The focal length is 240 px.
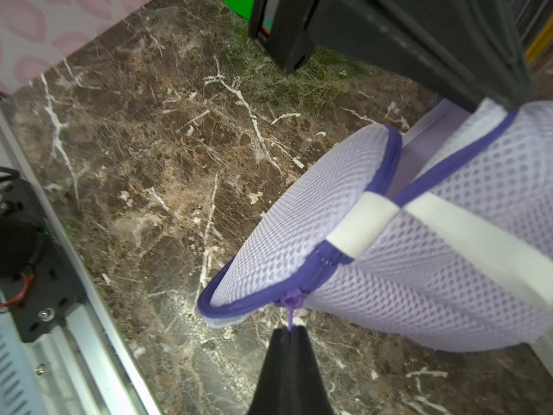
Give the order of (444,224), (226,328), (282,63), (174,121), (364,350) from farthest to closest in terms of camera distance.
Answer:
1. (174,121)
2. (226,328)
3. (364,350)
4. (282,63)
5. (444,224)

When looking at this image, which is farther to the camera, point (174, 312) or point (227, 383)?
point (174, 312)

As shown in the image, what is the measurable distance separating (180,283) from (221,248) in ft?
0.192

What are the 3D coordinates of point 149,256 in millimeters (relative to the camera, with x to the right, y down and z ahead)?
(-152, 54, 292)

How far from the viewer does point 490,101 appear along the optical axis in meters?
0.082

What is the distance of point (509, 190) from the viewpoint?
6.9cm

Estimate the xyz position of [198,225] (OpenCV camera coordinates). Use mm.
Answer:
(-95, 21, 297)

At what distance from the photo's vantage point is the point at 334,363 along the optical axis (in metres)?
0.235

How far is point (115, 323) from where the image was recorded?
0.272m

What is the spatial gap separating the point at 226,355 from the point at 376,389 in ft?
0.490

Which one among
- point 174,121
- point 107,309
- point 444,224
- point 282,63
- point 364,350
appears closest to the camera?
point 444,224

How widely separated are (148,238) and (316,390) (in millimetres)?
290

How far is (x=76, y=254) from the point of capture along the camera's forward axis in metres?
0.303

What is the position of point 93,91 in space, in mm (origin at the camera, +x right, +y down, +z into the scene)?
(-290, -172, 388)

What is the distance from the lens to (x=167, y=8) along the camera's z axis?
0.433 metres

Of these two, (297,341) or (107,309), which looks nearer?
(297,341)

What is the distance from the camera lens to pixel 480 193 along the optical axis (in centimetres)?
7.2

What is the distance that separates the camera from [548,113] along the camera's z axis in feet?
0.250

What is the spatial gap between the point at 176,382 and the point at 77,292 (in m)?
0.149

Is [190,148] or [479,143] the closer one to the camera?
[479,143]

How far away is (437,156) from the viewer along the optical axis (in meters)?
0.080

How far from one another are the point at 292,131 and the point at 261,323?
0.738 ft

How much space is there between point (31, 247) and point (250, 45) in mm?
386
